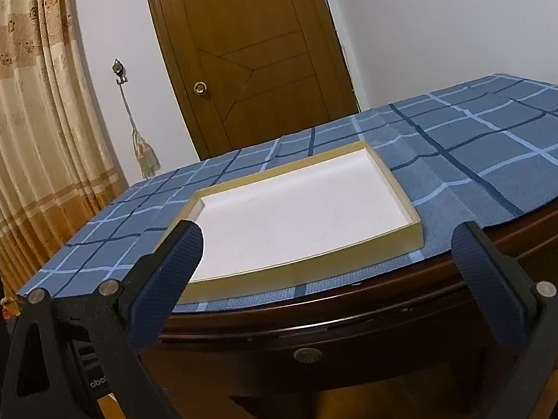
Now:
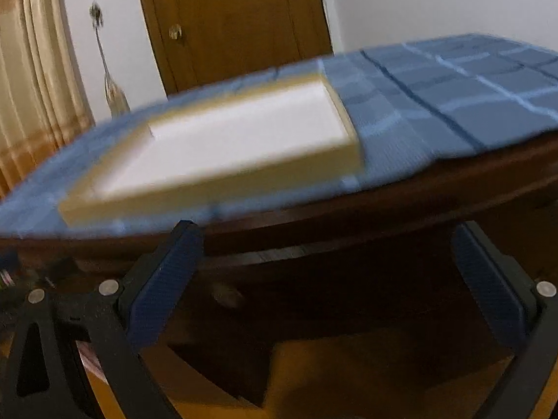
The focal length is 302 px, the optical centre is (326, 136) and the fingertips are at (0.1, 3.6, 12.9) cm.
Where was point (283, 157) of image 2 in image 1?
[357, 239]
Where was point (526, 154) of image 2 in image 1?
[556, 210]
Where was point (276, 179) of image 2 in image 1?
[351, 258]
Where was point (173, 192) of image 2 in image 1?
[257, 275]
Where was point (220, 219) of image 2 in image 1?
[304, 294]
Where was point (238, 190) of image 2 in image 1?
[318, 269]
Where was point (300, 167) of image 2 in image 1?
[371, 247]
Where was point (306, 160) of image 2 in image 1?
[377, 240]
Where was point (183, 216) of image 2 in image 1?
[269, 295]
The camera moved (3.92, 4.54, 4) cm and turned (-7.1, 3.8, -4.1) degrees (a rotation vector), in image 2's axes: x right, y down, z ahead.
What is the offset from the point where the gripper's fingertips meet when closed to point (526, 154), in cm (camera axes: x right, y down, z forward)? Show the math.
In image 1: (556, 210)
Lens distortion: too large to triangulate
Depth by eye ~ 21.2 cm
Right of the camera ~ 16.8 cm
Down from the camera ~ 1.5 cm
Offset = (right, down, depth) - fingertips = (16.8, 1.5, 21.2) - (0.1, 3.6, 12.9) = (16.7, -2.1, 8.3) cm
If I closed now, would that point be between the fingertips? no
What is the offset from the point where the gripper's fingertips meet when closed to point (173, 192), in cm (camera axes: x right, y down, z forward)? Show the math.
In image 1: (257, 275)
Lens distortion: too large to triangulate
Depth by eye ~ 23.1 cm
Right of the camera ~ -13.1 cm
Down from the camera ~ 4.8 cm
Offset = (right, down, depth) - fingertips = (-13.1, 4.8, 23.1) - (0.1, 3.6, 12.9) = (-13.2, 1.2, 10.2) cm
If I closed now, would that point be between the fingertips? no
